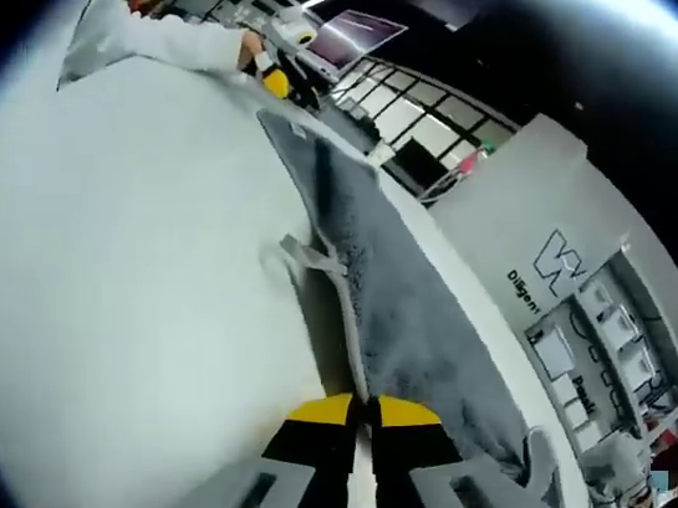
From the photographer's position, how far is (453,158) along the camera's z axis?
357.2cm

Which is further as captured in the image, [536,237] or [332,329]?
[536,237]

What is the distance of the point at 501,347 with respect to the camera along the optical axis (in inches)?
18.57

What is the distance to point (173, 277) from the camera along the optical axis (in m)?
0.095

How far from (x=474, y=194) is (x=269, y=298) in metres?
2.959

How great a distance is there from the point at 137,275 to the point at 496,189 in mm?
3020

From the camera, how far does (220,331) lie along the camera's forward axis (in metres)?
0.096

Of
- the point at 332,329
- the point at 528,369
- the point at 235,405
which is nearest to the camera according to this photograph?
the point at 235,405

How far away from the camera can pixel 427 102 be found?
162.56 inches

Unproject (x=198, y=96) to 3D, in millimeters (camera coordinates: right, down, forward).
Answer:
(-180, -204, 255)

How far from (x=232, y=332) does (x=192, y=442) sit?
50 mm

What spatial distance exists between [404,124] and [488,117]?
1.587m

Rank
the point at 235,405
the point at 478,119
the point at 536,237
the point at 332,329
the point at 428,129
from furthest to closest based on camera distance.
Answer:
the point at 428,129
the point at 478,119
the point at 536,237
the point at 332,329
the point at 235,405

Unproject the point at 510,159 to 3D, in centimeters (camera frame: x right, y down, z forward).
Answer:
(186.0, -109.5, 232.5)

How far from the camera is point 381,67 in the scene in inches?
203.25

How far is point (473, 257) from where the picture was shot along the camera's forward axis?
2.528 meters

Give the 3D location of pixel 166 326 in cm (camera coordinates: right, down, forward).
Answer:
(-6.4, 2.5, 7.9)

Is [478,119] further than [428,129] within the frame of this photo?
No

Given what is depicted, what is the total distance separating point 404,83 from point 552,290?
485.9 cm

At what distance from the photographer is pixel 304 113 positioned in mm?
679

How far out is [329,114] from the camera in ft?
8.299

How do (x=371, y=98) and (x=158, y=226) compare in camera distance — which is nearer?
(x=158, y=226)

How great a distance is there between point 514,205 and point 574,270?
928 mm
